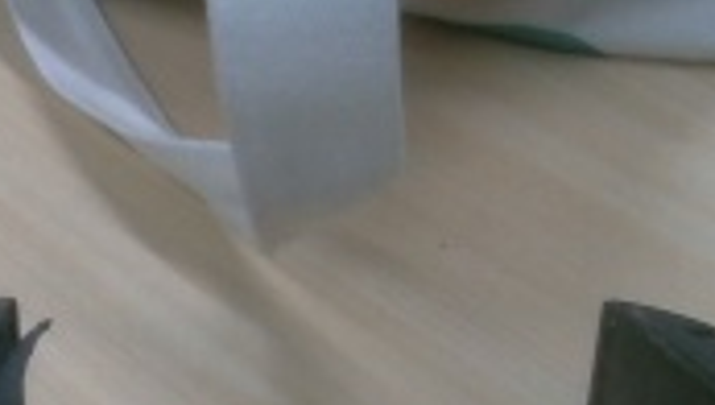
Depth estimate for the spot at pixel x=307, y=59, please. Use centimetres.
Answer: 11.4 cm
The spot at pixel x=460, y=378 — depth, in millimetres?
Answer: 164 mm
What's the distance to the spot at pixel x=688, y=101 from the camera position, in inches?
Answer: 8.6 in
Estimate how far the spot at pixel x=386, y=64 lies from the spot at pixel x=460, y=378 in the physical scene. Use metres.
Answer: 0.070 m
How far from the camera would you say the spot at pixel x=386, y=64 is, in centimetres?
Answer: 11.6 cm
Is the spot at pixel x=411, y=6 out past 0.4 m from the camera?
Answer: no
